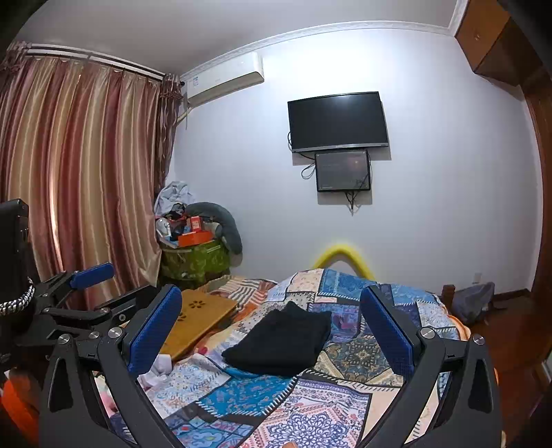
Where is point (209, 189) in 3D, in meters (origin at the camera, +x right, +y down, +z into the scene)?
(-0.583, -0.389, 1.974)

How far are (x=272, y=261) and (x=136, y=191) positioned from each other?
1.361 meters

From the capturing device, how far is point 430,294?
616 millimetres

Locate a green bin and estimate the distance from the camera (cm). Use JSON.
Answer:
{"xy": [194, 262], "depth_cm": 158.2}

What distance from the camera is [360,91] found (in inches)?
50.45

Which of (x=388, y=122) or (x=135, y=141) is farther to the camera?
(x=135, y=141)

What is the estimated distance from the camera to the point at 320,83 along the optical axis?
1.394 meters

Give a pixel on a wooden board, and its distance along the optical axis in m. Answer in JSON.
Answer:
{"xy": [200, 320], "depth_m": 0.780}

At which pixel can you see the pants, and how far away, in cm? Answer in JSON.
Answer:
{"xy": [283, 339], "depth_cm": 54.4}

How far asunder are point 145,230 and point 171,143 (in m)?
1.004

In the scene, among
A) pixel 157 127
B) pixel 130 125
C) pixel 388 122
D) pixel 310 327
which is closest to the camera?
pixel 310 327

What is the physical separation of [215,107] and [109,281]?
1844 mm

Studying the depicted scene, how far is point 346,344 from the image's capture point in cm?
47.6

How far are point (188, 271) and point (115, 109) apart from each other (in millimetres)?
1605

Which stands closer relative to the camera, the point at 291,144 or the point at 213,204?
the point at 291,144

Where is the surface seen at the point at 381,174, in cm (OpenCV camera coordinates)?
(81.1, -40.0, 135.5)

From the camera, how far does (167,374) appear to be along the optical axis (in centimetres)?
48.9

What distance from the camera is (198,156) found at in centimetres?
197.9

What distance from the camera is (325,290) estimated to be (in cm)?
80.7

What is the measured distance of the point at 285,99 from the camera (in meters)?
1.538
